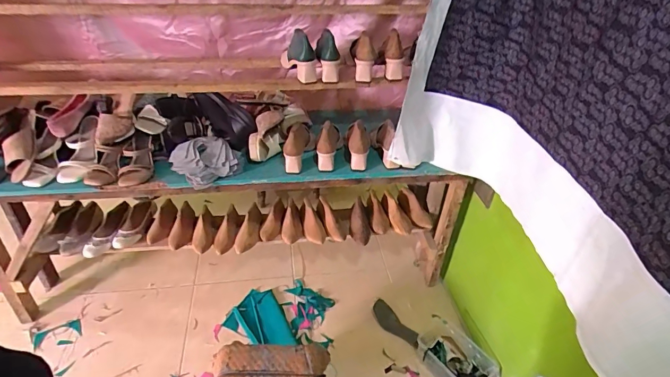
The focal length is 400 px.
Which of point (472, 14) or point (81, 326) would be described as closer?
point (472, 14)

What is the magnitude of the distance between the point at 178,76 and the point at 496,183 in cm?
109.8

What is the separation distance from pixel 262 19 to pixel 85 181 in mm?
739

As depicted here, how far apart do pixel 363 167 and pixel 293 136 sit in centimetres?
23.5

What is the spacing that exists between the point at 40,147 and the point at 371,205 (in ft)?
3.80

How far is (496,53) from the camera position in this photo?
3.770 ft

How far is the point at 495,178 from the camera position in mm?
1288

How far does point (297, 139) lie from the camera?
4.125 feet

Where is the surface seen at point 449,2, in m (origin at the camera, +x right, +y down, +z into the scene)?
(0.319, -0.516, 1.111)

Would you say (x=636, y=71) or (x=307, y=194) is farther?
(x=307, y=194)

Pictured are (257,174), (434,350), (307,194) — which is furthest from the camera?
(307,194)

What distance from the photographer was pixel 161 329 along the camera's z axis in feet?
4.91

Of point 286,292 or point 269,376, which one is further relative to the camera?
point 286,292

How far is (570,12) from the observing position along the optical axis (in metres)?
0.93

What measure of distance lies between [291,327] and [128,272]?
2.434ft

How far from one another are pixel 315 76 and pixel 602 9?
71.4 cm

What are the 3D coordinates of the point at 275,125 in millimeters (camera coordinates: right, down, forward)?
(-179, -190, 1208)

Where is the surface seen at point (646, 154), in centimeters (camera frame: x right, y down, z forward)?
(54.5, -6.0, 70.1)

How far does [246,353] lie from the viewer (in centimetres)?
112.8

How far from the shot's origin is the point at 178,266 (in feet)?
5.51

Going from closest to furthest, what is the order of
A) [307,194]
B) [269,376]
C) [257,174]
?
[269,376] < [257,174] < [307,194]

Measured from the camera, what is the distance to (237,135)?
1.29 metres

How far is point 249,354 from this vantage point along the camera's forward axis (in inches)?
44.43
